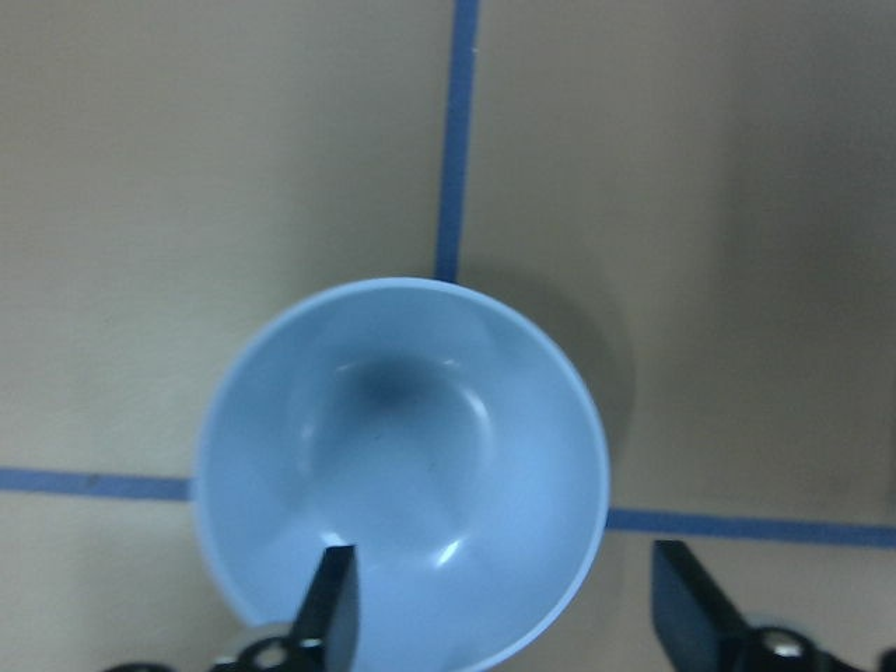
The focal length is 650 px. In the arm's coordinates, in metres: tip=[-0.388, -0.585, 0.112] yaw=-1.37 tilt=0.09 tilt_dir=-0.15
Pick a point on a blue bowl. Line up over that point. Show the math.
Blue bowl: pixel (399, 419)
Going straight down, the gripper lands at: (477, 475)
Gap right in the image ≈ -0.031 m
Gap up in the image ≈ 0.024 m
Image right, in the arm's axes = (cos(yaw), sin(yaw)) = (cos(-1.37), sin(-1.37)) = (0.199, -0.980)
Image up, in the arm's axes = (-sin(yaw), cos(yaw)) = (0.980, 0.199)
Move = gap right · image right + gap up · image up = -0.031 · (0.199, -0.980) + 0.024 · (0.980, 0.199) = (0.017, 0.035) m
New position = tip + move = (-0.388, -0.585) + (0.017, 0.035) = (-0.371, -0.550) m
Length of the move = √(0.017² + 0.035²) = 0.039 m
Lined up before the move (within 0.02 m)? 0.039 ≥ 0.02, so no
